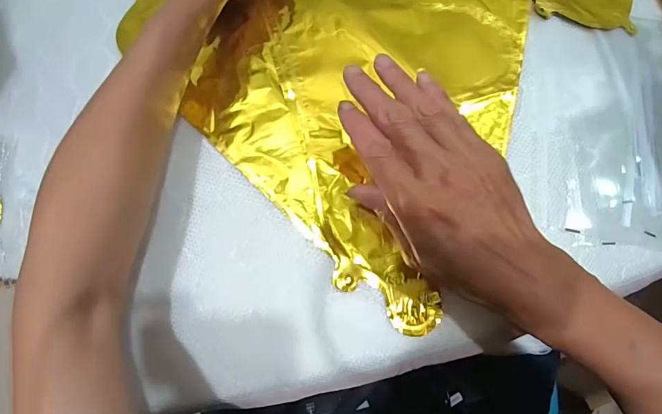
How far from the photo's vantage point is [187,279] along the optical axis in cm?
32.2

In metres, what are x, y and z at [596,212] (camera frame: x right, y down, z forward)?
(0.221, -0.004, 0.311)

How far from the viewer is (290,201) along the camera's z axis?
1.062ft

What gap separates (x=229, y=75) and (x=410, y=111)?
0.184 metres

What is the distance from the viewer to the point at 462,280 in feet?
0.798

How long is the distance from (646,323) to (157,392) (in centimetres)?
37.7

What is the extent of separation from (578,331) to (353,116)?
19.9 centimetres

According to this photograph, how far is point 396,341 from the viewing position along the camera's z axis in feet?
1.008

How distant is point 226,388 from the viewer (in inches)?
12.15

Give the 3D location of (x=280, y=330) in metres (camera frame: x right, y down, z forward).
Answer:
(-0.039, 0.093, 0.314)

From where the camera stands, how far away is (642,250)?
30.6 centimetres

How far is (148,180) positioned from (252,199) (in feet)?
0.285

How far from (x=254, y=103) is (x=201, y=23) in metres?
0.083

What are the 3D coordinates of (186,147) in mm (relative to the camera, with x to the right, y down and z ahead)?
(-118, -52, 339)

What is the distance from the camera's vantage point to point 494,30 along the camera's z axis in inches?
13.28

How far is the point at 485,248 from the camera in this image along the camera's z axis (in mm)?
233

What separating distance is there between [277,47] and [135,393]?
0.316 meters

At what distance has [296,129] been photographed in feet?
1.093
